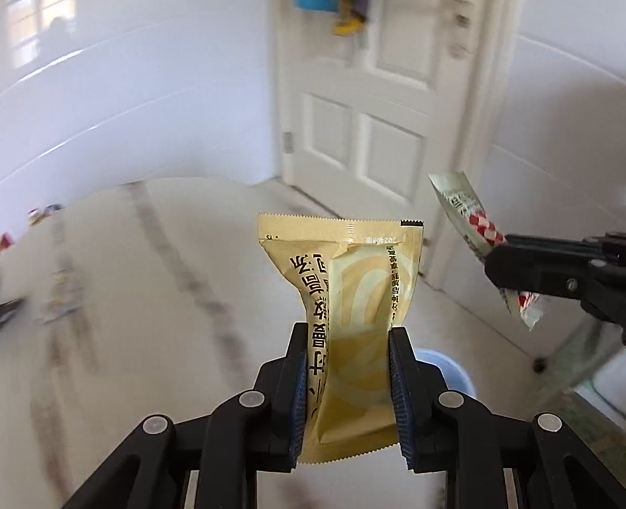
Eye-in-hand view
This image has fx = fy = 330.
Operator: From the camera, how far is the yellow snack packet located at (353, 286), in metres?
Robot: around 0.111 metres
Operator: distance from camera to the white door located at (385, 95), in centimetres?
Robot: around 89.1 centimetres
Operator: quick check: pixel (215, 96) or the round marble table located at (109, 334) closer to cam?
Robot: the round marble table located at (109, 334)
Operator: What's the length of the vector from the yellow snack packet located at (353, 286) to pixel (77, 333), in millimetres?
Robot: around 270 millimetres
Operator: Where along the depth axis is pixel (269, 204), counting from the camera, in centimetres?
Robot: around 36.0 centimetres
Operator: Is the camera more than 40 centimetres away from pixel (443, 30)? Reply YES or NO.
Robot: YES
